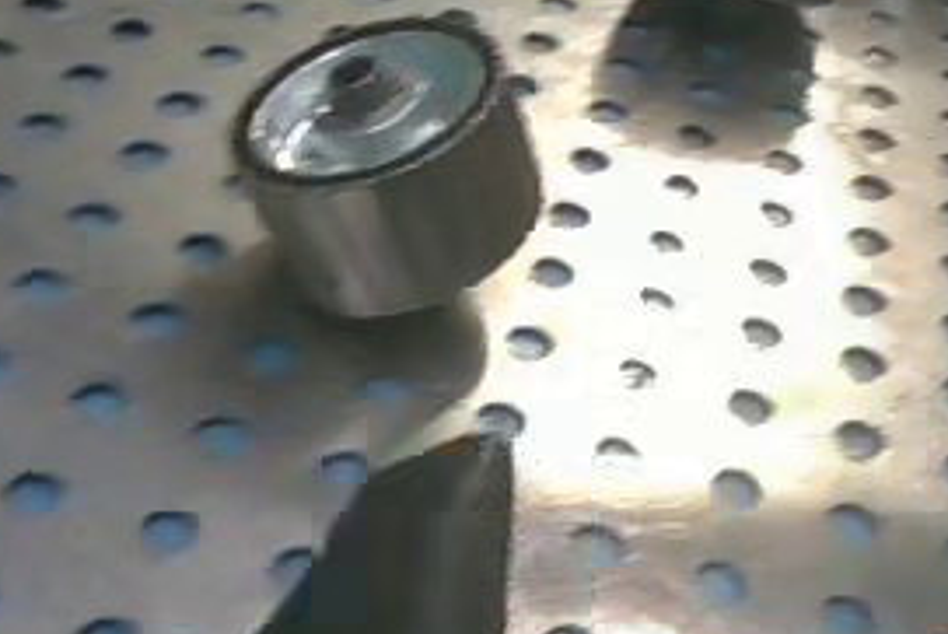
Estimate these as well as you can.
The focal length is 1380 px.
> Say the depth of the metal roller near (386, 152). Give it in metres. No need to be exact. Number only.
0.17
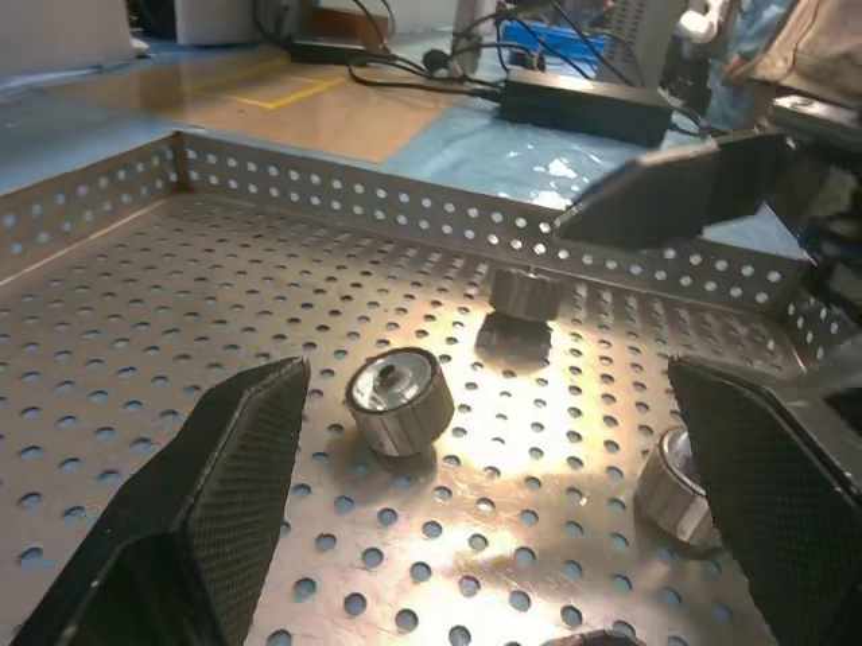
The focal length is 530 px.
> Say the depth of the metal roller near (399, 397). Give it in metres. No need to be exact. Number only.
0.18
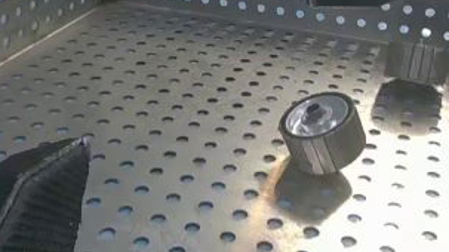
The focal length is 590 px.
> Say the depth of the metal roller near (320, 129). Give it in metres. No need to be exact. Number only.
0.26
